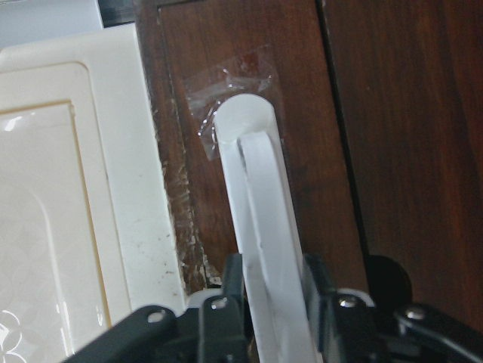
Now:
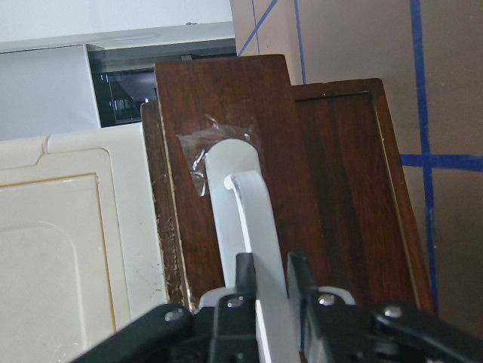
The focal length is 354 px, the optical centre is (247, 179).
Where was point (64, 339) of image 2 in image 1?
[40, 340]
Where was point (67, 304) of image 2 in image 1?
[41, 291]
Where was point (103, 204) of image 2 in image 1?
[84, 148]
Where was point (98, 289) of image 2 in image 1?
[83, 270]
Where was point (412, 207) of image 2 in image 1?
out of view
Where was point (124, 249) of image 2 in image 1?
[117, 213]
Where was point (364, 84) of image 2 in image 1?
out of view
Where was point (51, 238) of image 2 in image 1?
[13, 198]
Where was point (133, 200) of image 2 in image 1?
[127, 141]
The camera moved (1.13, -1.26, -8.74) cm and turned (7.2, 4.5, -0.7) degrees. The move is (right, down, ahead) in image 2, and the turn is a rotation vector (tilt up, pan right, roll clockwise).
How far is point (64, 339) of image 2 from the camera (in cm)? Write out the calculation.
Same point in image 1: (40, 340)
Lens distortion: small
Corrected for the turn = (40, 340) rotated by (-7.2, -4.5, 0.7) degrees = (-19, 405)
Parallax in x = -19 - 64 = -83 px
Pixels from centre = -19 - 247 = -266 px
Depth = (focal length * move right - pixels from centre * move ahead) / parallax = (354 * 1.13 - (-266) * (-8.74)) / (-83) = (400.02 - 2324.84) / (-83) = -1924.82 / (-83) = 23.2 cm
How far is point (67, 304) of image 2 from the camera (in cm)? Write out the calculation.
Same point in image 1: (41, 291)
Lens distortion: small
Corrected for the turn = (41, 291) rotated by (-7.2, -4.5, 0.7) degrees = (-12, 347)
Parallax in x = -12 - 67 = -79 px
Pixels from centre = -12 - 247 = -259 px
Depth = (focal length * move right - pixels from centre * move ahead) / parallax = (354 * 1.13 - (-259) * (-8.74)) / (-79) = (400.02 - 2263.66) / (-79) = -1863.64 / (-79) = 23.6 cm
